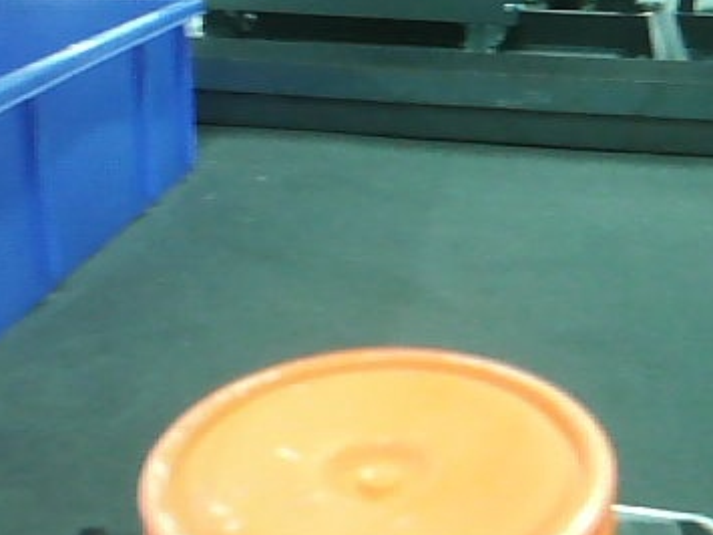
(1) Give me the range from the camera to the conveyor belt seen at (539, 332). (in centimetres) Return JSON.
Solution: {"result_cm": 71.5}
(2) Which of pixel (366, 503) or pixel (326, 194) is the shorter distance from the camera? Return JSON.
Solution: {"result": "pixel (366, 503)"}
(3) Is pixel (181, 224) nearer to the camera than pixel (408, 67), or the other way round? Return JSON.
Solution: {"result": "pixel (181, 224)"}
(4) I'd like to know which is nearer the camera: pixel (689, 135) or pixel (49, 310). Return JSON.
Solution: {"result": "pixel (49, 310)"}
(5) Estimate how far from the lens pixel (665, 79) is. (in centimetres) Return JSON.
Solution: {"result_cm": 108.0}
